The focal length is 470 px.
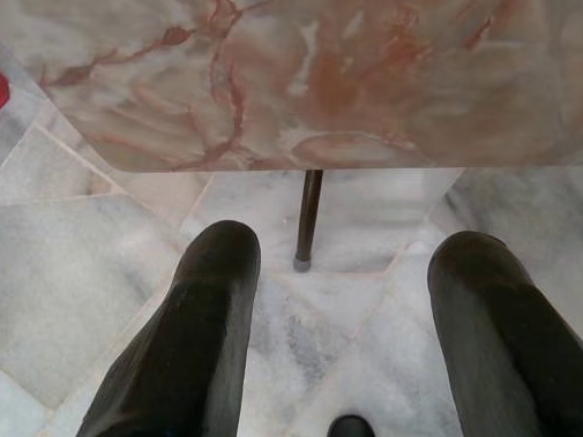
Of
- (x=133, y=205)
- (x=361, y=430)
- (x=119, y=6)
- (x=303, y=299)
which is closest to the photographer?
(x=119, y=6)

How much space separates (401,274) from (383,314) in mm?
65

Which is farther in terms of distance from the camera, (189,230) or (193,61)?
(189,230)

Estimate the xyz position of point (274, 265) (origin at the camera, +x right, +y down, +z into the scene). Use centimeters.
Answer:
(-2.6, 7.3, 71.4)

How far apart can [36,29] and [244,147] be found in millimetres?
187

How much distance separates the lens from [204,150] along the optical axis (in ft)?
1.488

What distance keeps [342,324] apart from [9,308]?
50.3 centimetres

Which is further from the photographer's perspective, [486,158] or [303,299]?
[303,299]

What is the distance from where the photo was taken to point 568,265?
688mm

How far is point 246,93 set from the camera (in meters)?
0.368

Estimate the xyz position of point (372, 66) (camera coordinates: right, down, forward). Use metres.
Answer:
(0.057, -0.107, 0.336)

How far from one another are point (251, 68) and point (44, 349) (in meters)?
0.577

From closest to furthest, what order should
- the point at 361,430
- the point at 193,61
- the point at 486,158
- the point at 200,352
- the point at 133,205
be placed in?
the point at 200,352 → the point at 193,61 → the point at 486,158 → the point at 361,430 → the point at 133,205

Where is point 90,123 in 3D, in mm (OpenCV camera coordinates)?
(-170, -80, 411)

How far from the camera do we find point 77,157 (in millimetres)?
796

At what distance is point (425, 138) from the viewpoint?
42.8 centimetres

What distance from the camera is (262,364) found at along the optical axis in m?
0.668

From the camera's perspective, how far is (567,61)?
1.076ft

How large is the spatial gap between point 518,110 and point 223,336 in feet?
1.274

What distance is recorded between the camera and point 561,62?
1.080 ft

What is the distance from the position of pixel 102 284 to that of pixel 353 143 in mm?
481

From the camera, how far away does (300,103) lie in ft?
1.243

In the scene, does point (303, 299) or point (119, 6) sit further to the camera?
point (303, 299)
